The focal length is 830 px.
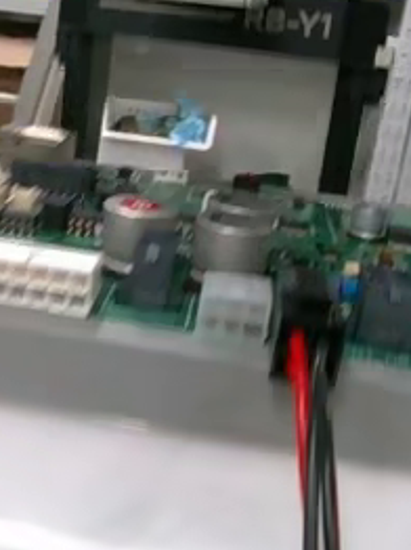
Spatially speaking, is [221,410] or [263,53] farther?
[263,53]

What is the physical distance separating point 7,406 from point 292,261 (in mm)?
87

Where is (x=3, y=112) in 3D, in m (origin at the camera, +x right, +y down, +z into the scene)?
(-0.622, -0.498, 2.502)

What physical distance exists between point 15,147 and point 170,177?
5.6 centimetres

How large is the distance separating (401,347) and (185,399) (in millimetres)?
49

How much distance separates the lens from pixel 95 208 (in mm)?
242

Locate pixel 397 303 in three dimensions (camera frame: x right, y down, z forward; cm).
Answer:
(4.1, 0.6, 18.2)

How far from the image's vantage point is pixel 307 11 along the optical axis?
27.0cm

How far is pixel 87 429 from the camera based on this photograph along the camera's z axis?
0.180 metres

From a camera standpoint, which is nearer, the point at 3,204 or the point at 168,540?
the point at 168,540

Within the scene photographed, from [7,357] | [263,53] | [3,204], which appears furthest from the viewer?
[263,53]

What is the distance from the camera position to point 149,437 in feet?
0.587

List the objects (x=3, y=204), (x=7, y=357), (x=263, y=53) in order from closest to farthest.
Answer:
(x=7, y=357) < (x=3, y=204) < (x=263, y=53)

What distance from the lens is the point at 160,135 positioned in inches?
103.17

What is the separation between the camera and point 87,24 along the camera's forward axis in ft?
0.953

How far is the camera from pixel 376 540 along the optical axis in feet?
0.576

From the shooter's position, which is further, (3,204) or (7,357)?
(3,204)

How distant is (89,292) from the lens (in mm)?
174

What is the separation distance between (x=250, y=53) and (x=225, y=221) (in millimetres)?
96

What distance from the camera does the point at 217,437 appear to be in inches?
6.93

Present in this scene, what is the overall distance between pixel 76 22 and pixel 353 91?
10.0cm

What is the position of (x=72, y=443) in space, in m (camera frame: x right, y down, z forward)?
(-0.030, 0.038, 0.180)
